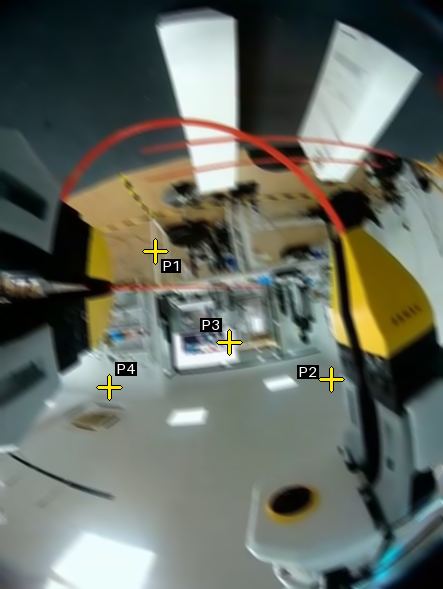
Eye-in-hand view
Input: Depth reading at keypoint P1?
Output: About 1.84 m.
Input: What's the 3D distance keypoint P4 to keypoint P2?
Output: That's roughly 4.82 m.
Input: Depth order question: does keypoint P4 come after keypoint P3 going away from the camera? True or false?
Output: true
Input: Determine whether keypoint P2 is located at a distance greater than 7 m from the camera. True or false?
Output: false
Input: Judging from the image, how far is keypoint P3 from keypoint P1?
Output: The distance is about 1.12 m.
